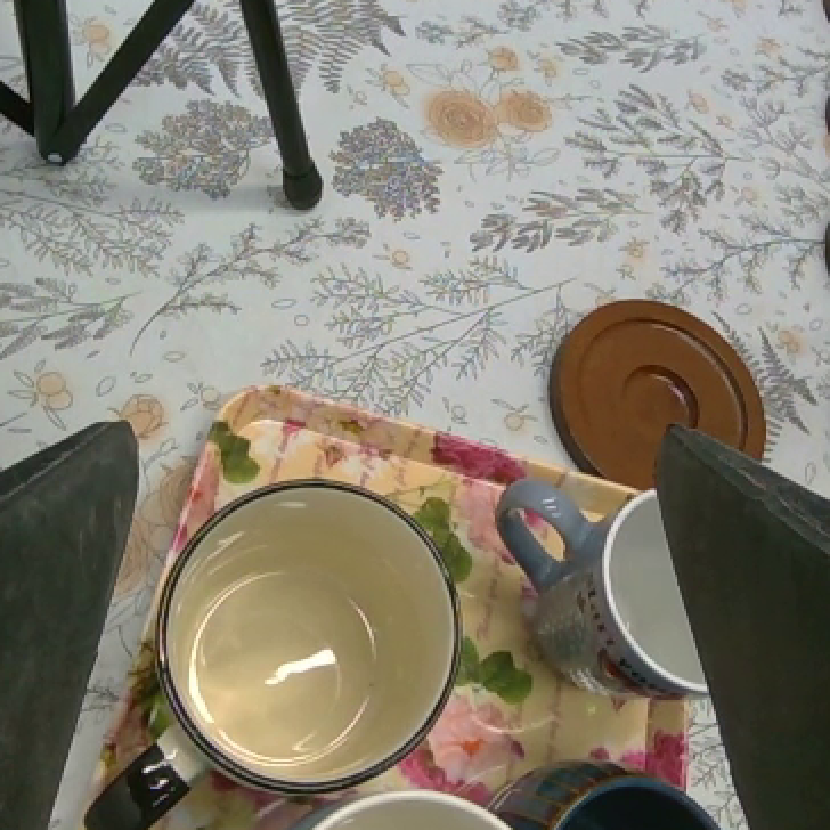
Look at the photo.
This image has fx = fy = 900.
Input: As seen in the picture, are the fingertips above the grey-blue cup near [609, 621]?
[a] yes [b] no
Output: a
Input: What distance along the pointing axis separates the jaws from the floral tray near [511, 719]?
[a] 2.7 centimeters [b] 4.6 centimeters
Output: a
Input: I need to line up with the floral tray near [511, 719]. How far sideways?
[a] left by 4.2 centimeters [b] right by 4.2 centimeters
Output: b
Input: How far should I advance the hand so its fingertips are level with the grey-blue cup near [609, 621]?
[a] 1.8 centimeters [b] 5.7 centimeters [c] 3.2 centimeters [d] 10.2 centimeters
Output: c
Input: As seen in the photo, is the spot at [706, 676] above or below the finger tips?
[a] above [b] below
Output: b
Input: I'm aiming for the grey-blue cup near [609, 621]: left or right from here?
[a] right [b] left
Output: a
